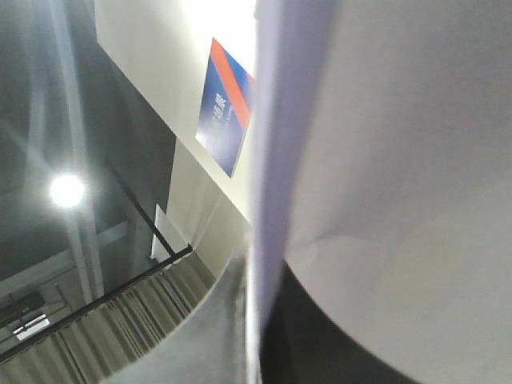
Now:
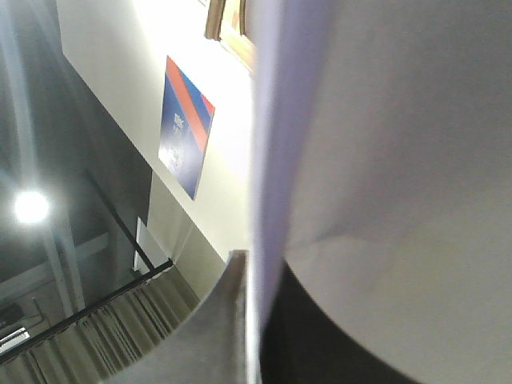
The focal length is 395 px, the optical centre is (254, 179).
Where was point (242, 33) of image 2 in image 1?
hidden
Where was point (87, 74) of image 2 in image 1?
[122, 60]
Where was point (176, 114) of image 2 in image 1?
[218, 94]
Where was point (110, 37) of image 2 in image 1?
[150, 22]
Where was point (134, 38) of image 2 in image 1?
[176, 22]
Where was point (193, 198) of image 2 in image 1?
[230, 175]
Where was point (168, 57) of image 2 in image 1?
[213, 39]
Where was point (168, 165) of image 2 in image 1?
[205, 145]
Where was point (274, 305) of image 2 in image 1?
on the gripper
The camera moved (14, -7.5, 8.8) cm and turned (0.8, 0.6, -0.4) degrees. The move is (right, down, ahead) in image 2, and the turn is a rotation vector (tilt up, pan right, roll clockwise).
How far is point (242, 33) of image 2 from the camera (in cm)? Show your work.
In image 1: hidden, so can't triangulate
Estimated depth ≈ 107.0 cm
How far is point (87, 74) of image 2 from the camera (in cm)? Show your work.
In image 1: (122, 60)
Lens distortion: small
Corrected for the turn = (122, 60) rotated by (-0.8, -0.6, 0.4) degrees = (119, 65)
Shift in x = 119 - 87 = 32 px
Pixels from centre = 119 - 254 = -135 px
Depth = (focal length × move right - pixels from centre × move ahead) / shift = (395 × 14 - (-135) × 8.8) / 32 = (5530 - (-1188)) / 32 = 6718 / 32 = 209.9 cm
